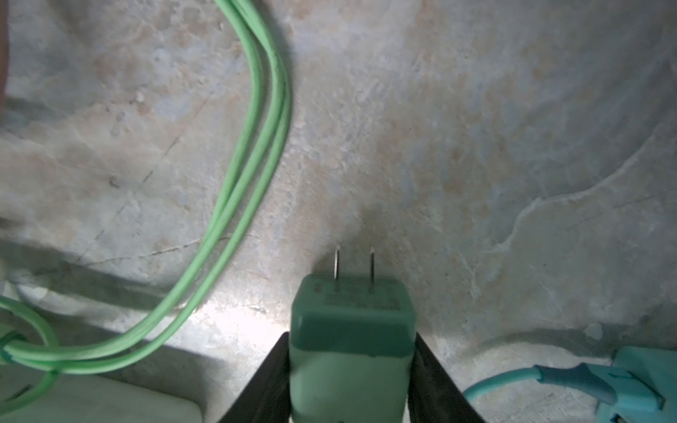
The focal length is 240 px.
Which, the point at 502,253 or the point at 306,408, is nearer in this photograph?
the point at 306,408

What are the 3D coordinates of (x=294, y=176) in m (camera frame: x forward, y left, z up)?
(0.093, 0.021, 0.012)

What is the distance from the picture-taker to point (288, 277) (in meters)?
0.10

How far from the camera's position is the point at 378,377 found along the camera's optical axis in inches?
2.90

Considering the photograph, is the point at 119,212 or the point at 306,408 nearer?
the point at 306,408

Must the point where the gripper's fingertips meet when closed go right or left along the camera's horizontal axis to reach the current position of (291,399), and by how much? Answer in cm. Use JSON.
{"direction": "left", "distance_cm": 1.8}

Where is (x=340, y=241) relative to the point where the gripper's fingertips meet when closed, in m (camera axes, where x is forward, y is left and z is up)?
(0.002, 0.002, 0.038)

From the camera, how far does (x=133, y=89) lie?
88 mm

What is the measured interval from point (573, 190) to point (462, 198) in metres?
0.04

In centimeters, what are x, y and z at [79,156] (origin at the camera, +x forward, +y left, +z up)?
(9.3, 10.5, 1.9)

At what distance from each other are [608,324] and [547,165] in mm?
70

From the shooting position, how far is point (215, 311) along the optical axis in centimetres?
10.2

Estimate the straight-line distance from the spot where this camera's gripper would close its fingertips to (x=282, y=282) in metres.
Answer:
0.03

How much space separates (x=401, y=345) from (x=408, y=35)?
9.8 cm

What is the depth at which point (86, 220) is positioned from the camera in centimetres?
9.7

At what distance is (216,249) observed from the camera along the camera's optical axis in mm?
97

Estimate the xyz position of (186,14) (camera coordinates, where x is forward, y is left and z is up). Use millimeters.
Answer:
(84, 58, 64)

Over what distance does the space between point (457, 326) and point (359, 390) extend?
0.05 meters

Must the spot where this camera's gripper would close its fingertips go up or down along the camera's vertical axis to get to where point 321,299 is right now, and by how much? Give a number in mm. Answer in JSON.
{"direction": "up", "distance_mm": 23}

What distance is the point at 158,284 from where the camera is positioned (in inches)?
3.97

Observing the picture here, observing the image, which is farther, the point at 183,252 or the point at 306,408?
the point at 183,252

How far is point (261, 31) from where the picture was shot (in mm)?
80

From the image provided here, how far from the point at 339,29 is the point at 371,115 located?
3.0 cm

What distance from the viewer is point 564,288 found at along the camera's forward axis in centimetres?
9.8

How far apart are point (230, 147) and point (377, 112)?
0.06 m
